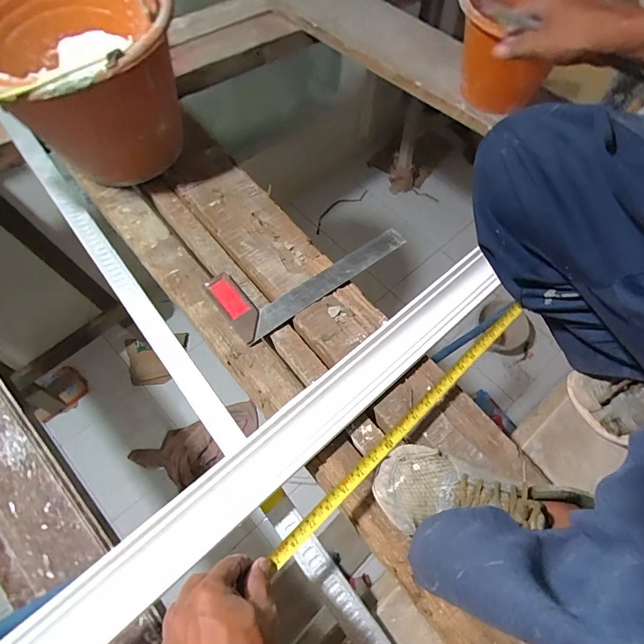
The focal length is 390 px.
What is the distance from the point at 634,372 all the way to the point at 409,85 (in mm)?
730

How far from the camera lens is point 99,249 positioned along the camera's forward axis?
2.127 feet

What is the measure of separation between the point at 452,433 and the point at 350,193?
187.4cm

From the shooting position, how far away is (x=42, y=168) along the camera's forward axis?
0.750 metres

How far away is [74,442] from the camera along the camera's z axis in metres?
1.556

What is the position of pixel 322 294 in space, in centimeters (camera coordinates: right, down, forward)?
(0.3, -3.6, 57.7)

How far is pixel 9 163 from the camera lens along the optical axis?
807 millimetres

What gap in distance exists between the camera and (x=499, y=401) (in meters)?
1.743

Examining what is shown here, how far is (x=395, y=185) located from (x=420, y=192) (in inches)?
5.71

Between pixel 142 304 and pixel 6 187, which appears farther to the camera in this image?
pixel 6 187

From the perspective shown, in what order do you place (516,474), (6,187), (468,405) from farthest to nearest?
(6,187) → (468,405) → (516,474)

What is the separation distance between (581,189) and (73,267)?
5.095 ft

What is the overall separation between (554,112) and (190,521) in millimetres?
598

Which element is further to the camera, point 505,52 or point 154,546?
point 505,52

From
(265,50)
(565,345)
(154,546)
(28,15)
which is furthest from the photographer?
(265,50)

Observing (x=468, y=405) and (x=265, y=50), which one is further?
(x=265, y=50)

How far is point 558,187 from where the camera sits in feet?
1.434

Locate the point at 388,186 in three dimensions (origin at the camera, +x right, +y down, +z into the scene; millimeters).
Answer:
(371, -725, 2188)

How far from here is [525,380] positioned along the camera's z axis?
1751 mm

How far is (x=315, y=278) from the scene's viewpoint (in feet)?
1.941

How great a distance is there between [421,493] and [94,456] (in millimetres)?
1563

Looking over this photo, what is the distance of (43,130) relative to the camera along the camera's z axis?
0.542m

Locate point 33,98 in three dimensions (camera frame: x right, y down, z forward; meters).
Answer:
(-0.335, -0.256, 0.487)
